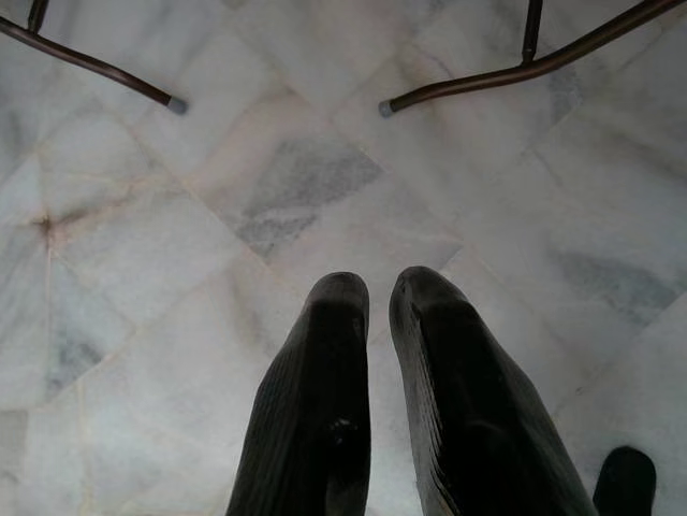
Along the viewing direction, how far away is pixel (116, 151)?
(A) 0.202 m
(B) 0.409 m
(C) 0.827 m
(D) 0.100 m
C
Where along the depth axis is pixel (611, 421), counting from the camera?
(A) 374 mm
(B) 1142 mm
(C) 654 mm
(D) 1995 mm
C
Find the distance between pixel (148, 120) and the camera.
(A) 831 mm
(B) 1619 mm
A
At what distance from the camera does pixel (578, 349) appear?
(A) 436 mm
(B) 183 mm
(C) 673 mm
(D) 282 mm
C
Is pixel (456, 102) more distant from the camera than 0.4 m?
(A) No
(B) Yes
B
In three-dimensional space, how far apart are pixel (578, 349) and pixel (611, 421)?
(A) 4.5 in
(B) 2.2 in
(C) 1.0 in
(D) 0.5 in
A
